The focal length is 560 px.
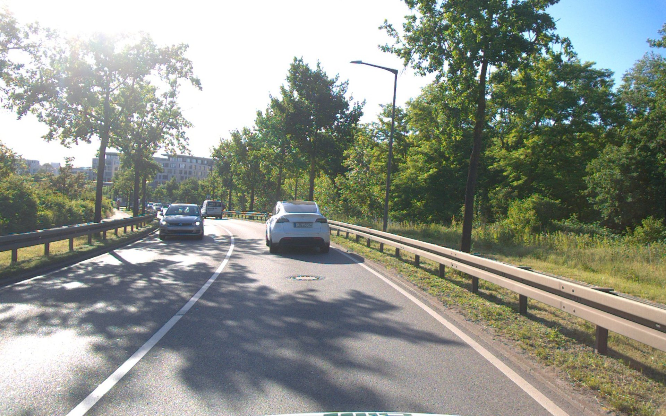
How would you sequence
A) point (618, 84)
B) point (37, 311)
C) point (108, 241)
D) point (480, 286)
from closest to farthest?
point (37, 311), point (480, 286), point (108, 241), point (618, 84)

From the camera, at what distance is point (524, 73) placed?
1065cm

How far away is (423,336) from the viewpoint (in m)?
6.59

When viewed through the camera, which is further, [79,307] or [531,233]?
[531,233]

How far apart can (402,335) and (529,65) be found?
814 centimetres

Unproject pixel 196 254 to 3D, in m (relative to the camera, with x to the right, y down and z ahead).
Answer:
(-4.27, 1.44, 16.83)

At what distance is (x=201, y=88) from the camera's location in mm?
21352

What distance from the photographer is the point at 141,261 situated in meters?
15.0

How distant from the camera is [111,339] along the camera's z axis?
6393mm

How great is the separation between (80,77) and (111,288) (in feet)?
34.4

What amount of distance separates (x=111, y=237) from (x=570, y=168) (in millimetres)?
26442

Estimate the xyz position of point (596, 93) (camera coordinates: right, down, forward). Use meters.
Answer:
(15.53, -6.42, 33.78)

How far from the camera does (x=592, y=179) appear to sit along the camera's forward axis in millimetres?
26574

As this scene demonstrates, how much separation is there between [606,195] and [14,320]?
24.5 meters

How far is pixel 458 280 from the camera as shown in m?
10.9

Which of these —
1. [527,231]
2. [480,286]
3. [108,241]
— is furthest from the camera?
[527,231]

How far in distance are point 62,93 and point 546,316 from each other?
20744mm

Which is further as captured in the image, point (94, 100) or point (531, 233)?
point (531, 233)

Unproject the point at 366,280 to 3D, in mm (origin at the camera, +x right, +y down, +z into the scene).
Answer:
(575, 1499, 11578)

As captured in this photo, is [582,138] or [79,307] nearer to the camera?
[79,307]

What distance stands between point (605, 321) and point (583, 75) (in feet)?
106

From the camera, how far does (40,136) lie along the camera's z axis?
20976mm

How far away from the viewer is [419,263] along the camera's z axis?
1366 cm
